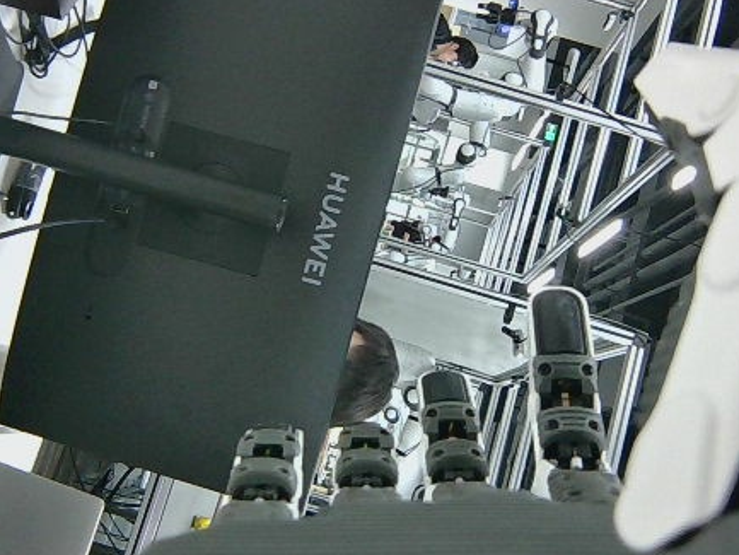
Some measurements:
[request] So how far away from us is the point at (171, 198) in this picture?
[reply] Roughly 68.0 cm.
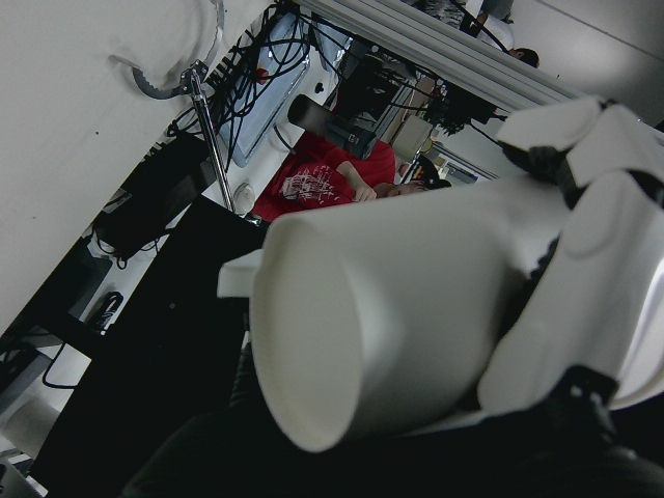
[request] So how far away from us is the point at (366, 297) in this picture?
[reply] Roughly 9.4 cm.
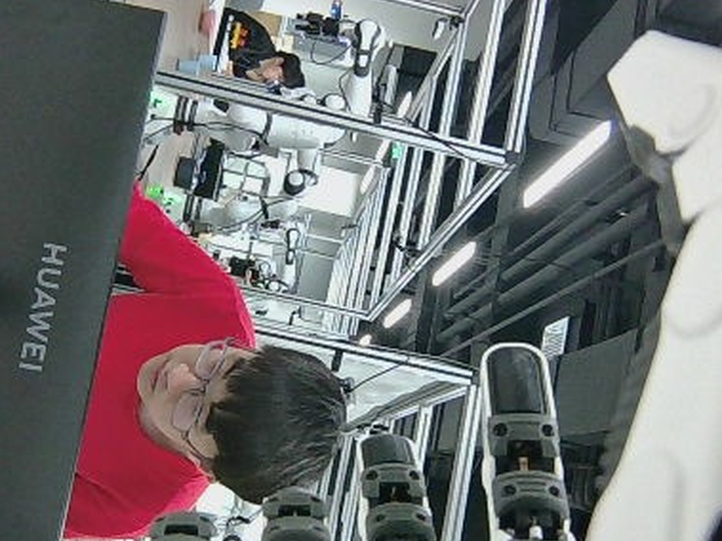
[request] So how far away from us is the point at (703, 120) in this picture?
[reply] Roughly 10.0 cm.
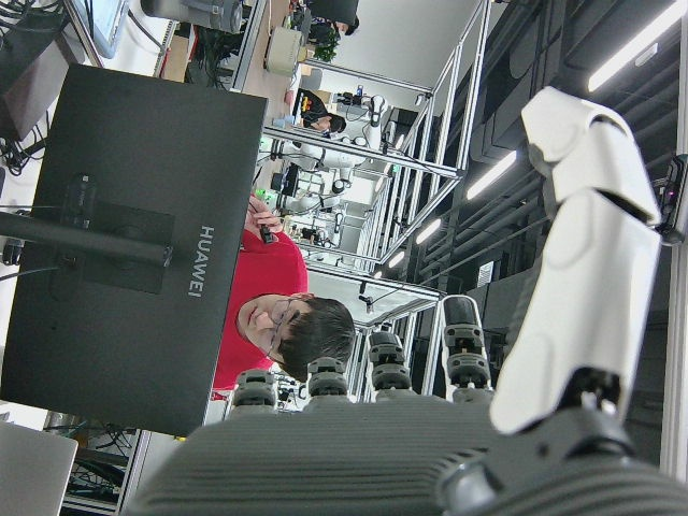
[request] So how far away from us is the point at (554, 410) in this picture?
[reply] Roughly 8.1 cm.
